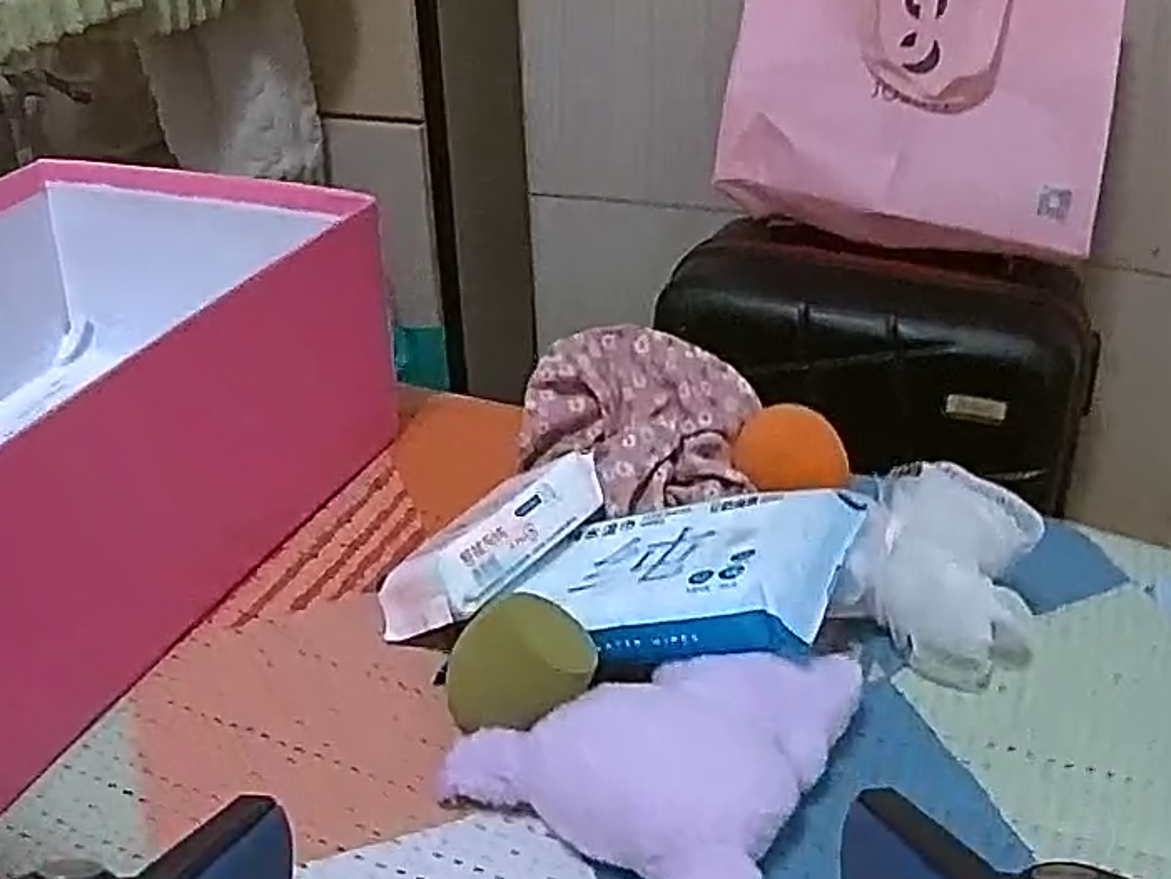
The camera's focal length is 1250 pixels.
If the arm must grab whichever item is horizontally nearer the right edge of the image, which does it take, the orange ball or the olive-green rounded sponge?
the orange ball
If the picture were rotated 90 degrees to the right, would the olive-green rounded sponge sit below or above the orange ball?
above
